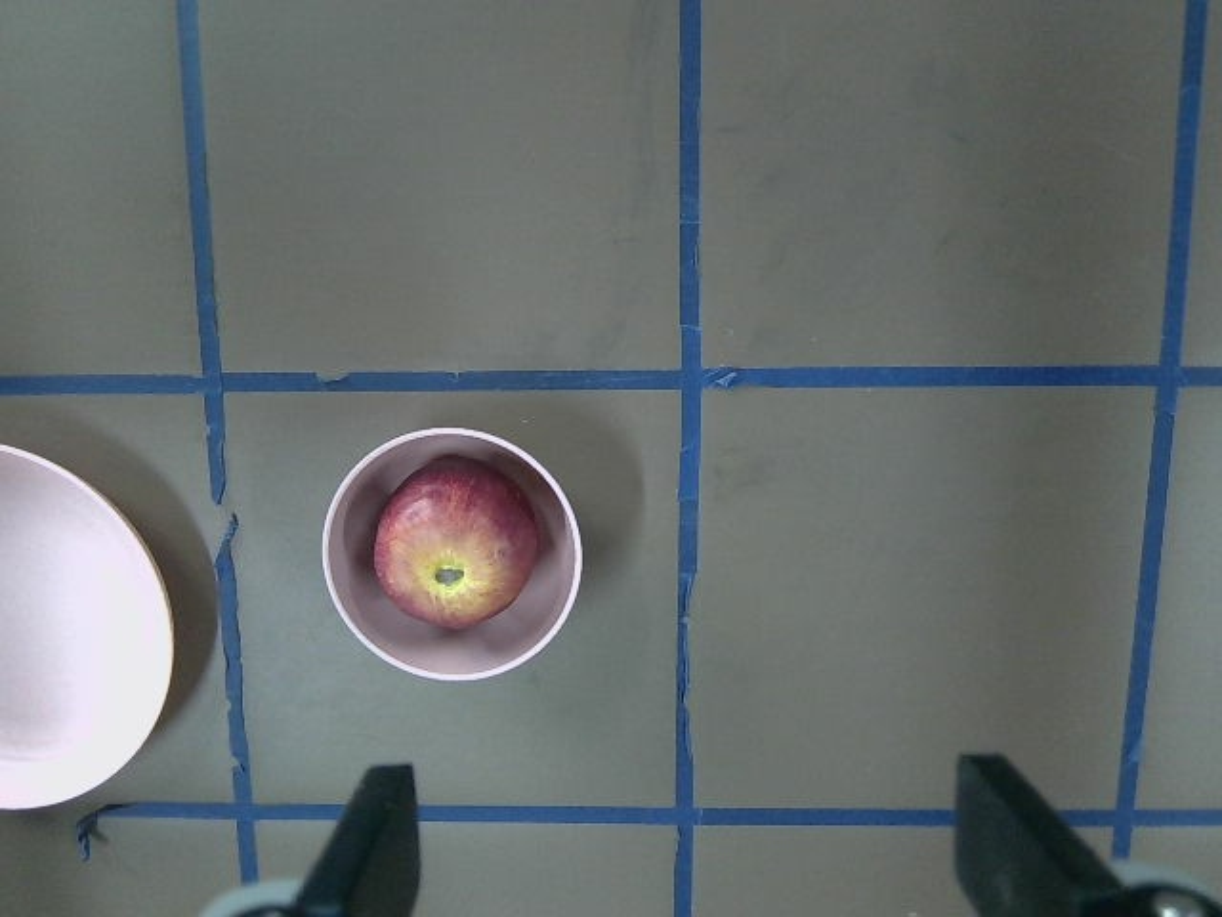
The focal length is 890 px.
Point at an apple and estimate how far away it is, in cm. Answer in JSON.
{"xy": [455, 545], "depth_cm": 38.9}
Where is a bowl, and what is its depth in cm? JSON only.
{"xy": [430, 650], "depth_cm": 42.8}
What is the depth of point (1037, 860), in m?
0.118
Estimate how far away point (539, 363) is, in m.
0.443
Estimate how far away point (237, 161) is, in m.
0.431
